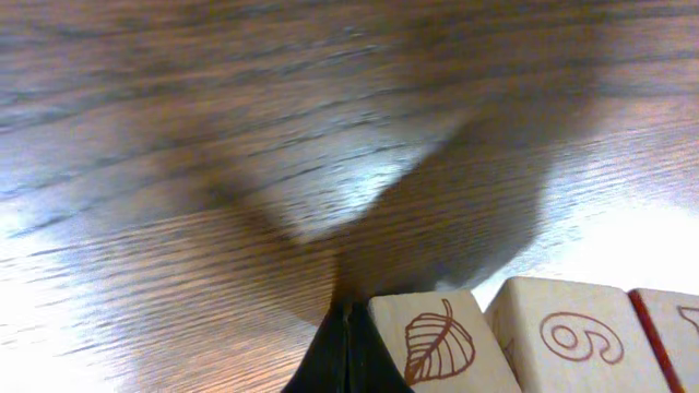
Question: What is the depth value of point column 511, row 311?
Answer: 0.092m

Question: checking depth order, point column 666, row 149 or point column 521, row 370 nearer the camera?
Answer: point column 521, row 370

Question: I'm trying to figure out if point column 23, row 337 or point column 518, row 227 is closer to the camera. Which?
Answer: point column 23, row 337

Question: I want to know how far point column 678, row 26 is from the camera.
Answer: 0.085m

Question: From this vantage point, how far off is point column 460, row 371?
Answer: 0.080m

